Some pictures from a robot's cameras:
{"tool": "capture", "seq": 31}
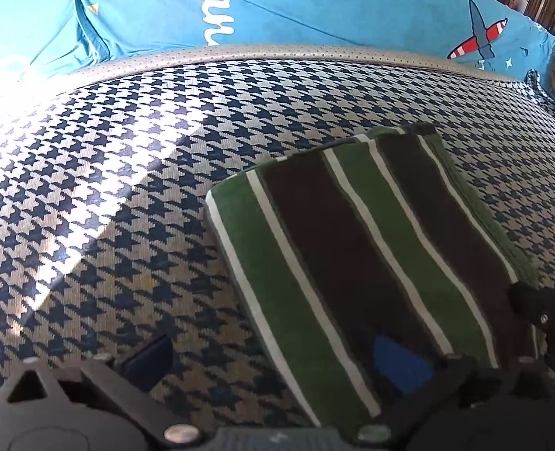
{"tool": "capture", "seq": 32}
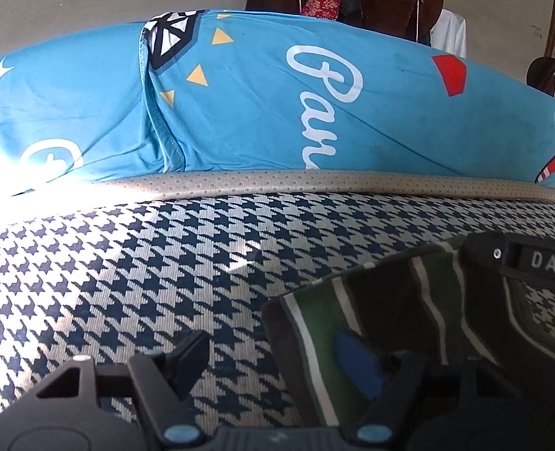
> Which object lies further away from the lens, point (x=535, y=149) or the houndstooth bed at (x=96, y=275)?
point (x=535, y=149)
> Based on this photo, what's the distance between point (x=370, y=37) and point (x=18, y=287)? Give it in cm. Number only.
41.8
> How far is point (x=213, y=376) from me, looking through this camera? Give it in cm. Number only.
17.0
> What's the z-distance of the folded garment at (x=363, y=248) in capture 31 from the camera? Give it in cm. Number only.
17.1
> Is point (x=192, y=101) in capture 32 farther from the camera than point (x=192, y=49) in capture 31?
No.
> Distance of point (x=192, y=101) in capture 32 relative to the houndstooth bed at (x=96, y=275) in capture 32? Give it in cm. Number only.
18.2
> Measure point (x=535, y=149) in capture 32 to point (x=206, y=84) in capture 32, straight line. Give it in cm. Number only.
49.4
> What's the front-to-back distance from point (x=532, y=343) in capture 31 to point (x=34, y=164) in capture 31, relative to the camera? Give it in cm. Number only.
9.5
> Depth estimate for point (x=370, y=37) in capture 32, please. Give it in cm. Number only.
31.2
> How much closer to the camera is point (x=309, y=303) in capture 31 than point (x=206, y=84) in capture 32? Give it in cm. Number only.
13.4
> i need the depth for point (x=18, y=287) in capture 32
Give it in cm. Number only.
19.6
